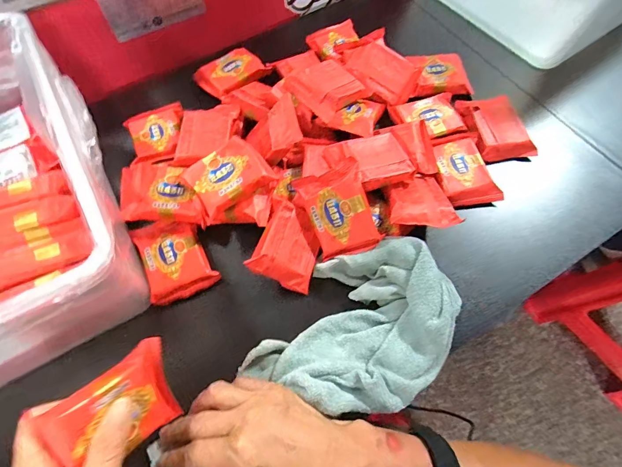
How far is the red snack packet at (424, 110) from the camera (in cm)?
43.0
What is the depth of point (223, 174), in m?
0.345
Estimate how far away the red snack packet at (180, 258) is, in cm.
36.3
